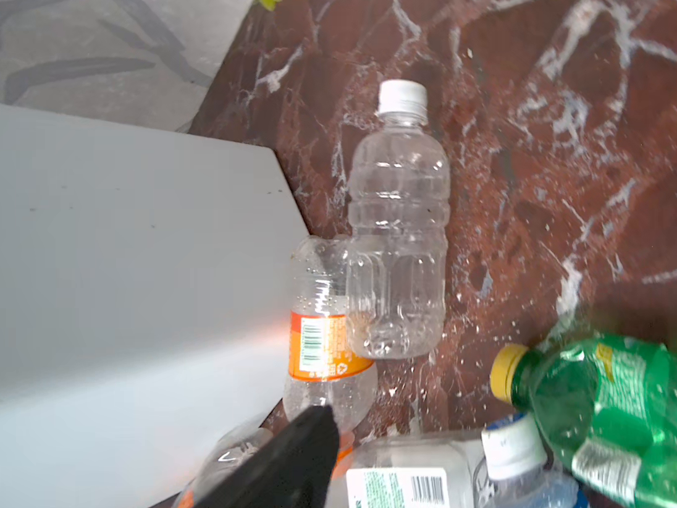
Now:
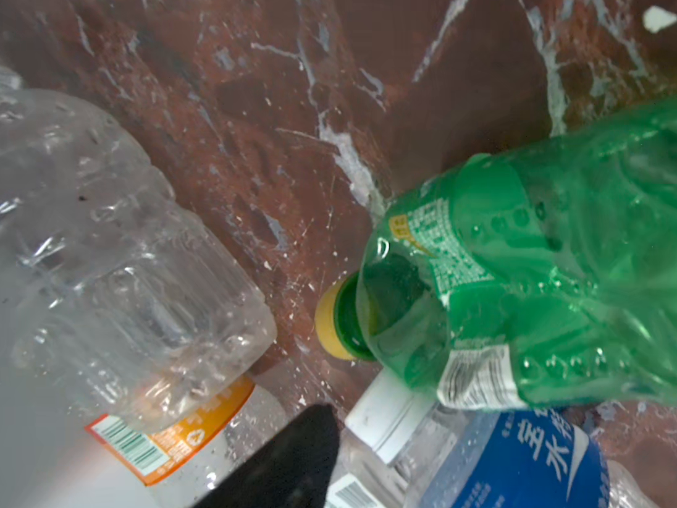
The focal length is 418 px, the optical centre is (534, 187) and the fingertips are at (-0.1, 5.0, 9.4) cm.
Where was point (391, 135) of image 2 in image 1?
[607, 293]
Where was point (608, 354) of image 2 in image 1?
out of view
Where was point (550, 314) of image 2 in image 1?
[671, 459]
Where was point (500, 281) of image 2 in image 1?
[647, 422]
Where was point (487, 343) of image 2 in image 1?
[620, 450]
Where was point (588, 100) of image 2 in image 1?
out of view
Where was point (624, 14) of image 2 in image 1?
out of view
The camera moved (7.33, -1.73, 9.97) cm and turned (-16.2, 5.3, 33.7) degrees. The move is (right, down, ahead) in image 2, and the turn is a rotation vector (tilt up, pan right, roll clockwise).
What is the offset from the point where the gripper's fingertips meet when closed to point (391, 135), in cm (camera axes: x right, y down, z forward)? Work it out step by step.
Same point in image 1: (607, 293)
Lens distortion: small
Without the rotation = (607, 293) rotated by (16.2, -5.3, -33.7) degrees = (580, 133)
Parallax in x = 580 - 391 = 189 px
Pixels from centre = 580 - 534 = 46 px
Depth = (focal length · move right - pixels from centre · move ahead) / parallax = (418 · 7.33 - 46 · 9.97) / 189 = (3063.94 - 458.62) / 189 = 2605.32 / 189 = 13.8 cm
Right of the camera = (x - centre x) · depth / focal length = (391 - 534) · 13.8 / 418 = -4.7 cm
Down from the camera = (y - centre y) · depth / focal length = (135 - 187) · 13.8 / 418 = -1.7 cm
Offset = (right, down, depth) - fingertips = (-4.7, -1.7, 13.8) - (-0.1, 5.0, 9.4) = (-4.6, -6.7, 4.4) cm
Would closing now pinch that exact spot? no
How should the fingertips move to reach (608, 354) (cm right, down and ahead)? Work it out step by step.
Same point in image 1: out of view, so can't triangulate
Depth ≈ 9.2 cm
Right of the camera ≈ 1.6 cm
Down from the camera ≈ 3.4 cm
Offset = (right, down, depth) - fingertips = (1.6, 3.4, 9.2) - (-0.1, 5.0, 9.4) = (1.7, -1.6, -0.2) cm
Would closing now pinch that exact spot? maybe
